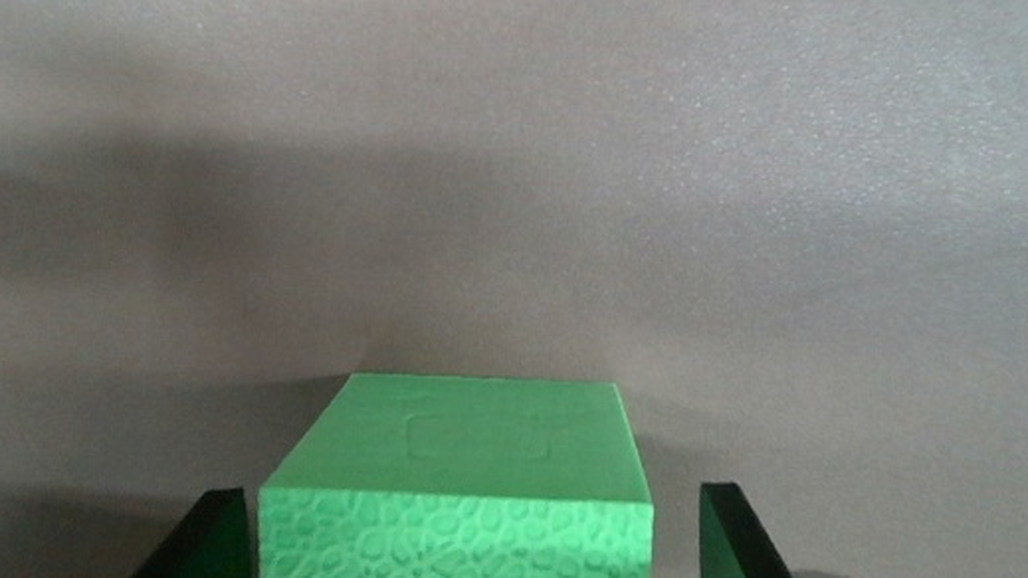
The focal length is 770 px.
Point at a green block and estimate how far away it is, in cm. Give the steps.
Pixel: (456, 523)
Endpoints: (260, 533), (650, 533)
Apparent span = 650 - 260 = 390 px
Physical span ≈ 5.8 cm
Distance = focal length · physical span / apparent span = 770 · 5.8 / 390 = 11.5 cm
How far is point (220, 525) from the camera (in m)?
0.134
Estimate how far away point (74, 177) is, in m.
0.171
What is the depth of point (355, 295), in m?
0.172
